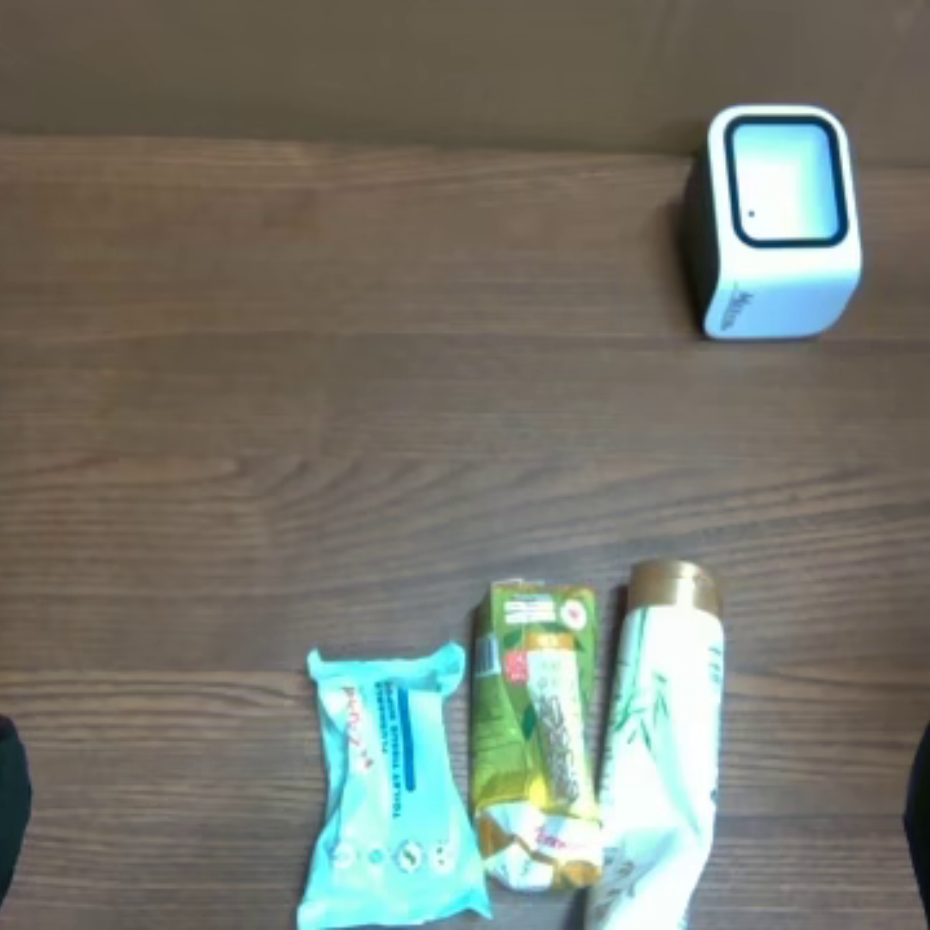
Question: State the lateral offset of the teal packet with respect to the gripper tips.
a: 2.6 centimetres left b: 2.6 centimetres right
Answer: a

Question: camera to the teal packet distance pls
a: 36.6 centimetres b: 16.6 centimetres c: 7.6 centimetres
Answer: a

